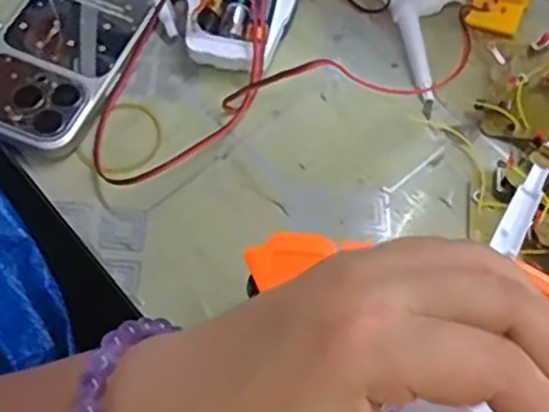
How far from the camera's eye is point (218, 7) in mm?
430

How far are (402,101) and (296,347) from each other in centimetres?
24.1

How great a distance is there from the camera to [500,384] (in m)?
0.186

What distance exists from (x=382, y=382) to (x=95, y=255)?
241 millimetres

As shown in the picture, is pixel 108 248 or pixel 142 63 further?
pixel 142 63

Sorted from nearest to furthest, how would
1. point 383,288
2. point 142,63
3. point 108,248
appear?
point 383,288 → point 108,248 → point 142,63

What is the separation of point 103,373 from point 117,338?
1.4 centimetres

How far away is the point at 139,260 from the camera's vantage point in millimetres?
391

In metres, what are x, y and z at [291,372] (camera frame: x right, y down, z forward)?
(0.005, 0.044, 0.195)

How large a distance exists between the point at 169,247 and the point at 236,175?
5.4 centimetres

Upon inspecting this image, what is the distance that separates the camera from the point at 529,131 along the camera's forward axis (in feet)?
1.264

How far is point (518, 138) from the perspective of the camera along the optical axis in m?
0.387

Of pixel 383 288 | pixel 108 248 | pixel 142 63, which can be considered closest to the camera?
pixel 383 288

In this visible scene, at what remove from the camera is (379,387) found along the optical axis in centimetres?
18.9

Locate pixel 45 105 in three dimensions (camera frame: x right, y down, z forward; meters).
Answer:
(-0.127, -0.056, 0.423)

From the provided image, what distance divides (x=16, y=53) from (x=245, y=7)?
0.134m

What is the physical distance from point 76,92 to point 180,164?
7.4 centimetres

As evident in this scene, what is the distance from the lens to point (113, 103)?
17.28 inches

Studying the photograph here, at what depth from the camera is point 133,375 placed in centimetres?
23.5

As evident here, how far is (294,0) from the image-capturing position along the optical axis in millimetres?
435

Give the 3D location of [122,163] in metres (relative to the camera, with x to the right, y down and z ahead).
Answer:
(-0.084, -0.024, 0.417)

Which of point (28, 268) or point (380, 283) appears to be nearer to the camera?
point (380, 283)

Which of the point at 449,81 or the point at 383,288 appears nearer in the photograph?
the point at 383,288
